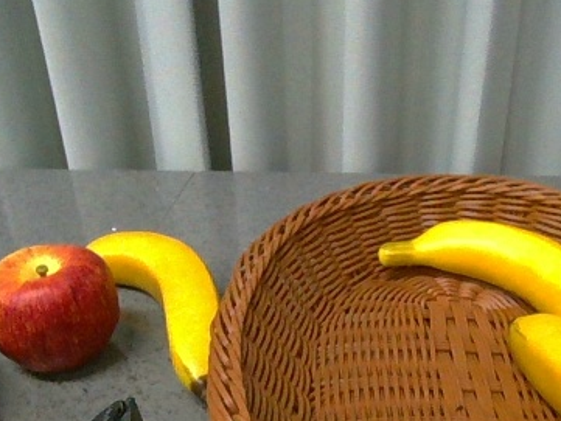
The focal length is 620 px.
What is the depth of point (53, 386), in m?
0.35
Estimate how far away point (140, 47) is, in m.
0.61
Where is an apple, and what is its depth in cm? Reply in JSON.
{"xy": [48, 295], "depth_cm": 33.0}
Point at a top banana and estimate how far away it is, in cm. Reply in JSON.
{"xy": [515, 258], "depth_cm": 38.6}
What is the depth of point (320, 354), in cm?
35.4
